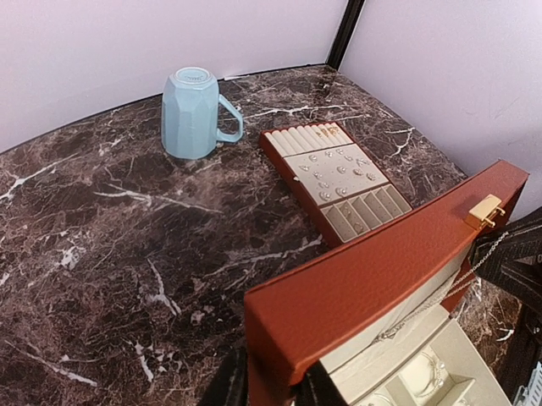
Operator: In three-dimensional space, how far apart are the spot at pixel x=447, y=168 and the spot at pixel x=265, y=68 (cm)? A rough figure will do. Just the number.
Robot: 48
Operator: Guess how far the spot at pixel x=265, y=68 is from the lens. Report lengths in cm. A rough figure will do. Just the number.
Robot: 65
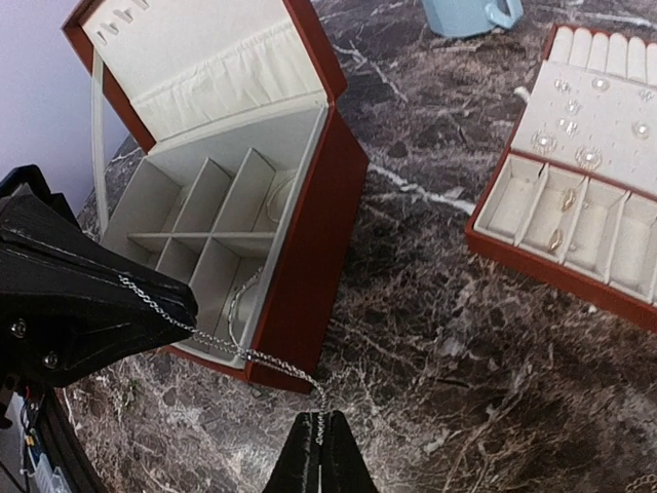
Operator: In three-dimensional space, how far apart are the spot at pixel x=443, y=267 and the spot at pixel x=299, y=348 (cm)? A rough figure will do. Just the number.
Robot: 9
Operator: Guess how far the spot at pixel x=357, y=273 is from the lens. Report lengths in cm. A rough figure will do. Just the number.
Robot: 22
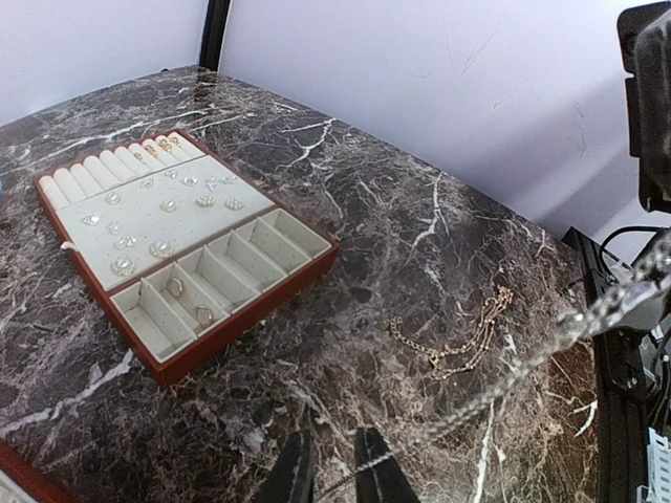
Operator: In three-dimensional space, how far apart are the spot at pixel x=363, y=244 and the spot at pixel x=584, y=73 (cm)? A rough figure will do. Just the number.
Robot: 41
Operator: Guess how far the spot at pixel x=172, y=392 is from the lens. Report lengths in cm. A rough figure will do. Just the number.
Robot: 17
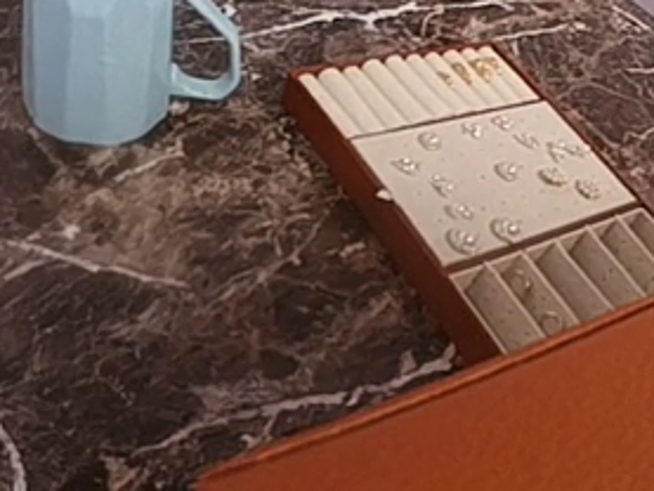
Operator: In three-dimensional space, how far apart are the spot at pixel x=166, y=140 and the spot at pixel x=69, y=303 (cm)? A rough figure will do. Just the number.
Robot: 12
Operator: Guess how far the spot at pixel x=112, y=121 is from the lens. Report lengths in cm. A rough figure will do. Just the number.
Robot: 40
